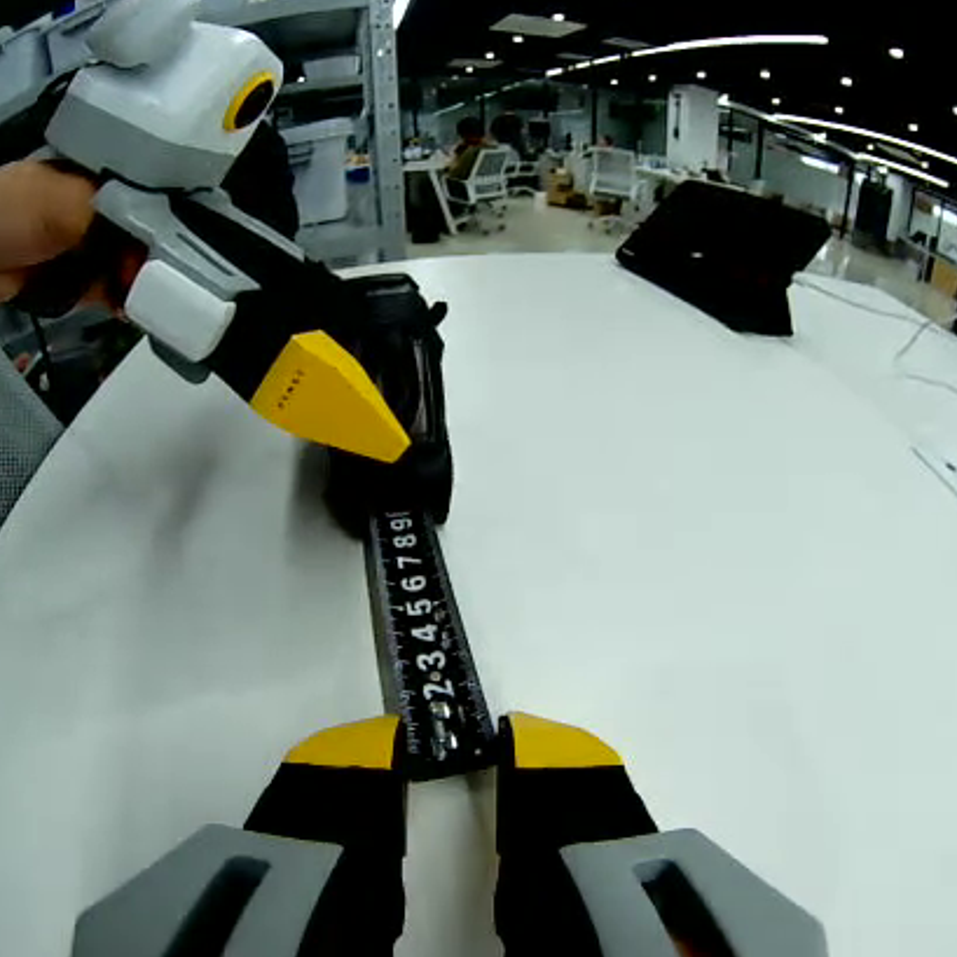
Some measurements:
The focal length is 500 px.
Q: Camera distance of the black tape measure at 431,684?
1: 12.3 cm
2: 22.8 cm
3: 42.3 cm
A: 1
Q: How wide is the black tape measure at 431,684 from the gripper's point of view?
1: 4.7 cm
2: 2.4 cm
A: 2
